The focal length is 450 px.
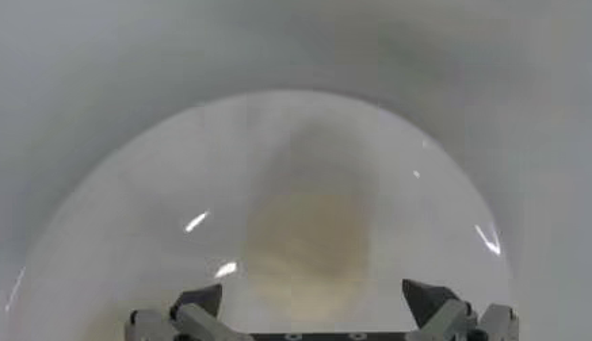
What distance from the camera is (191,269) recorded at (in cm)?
25.6

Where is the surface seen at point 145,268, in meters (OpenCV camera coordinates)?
(-0.084, 0.055, 0.247)

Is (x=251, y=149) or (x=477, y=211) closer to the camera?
(x=251, y=149)

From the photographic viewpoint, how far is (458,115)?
312mm

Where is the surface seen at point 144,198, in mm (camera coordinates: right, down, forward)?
(-82, 15, 240)

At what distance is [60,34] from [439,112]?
0.774ft

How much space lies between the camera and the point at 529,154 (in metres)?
0.33

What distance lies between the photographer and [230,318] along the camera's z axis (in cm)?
26.5

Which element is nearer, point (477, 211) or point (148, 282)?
point (148, 282)

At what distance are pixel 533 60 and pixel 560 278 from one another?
16.9cm

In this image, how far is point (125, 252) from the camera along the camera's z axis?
0.24m

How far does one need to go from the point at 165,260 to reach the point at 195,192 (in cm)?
4.2

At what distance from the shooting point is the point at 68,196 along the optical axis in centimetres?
24.0

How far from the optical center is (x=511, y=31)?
12.67 inches

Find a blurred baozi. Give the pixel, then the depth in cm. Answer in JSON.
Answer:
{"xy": [312, 237], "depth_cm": 27.7}

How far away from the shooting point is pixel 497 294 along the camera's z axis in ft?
1.03

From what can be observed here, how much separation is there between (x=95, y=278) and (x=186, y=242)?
5.1 cm

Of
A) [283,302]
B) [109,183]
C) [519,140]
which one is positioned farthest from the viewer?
[519,140]
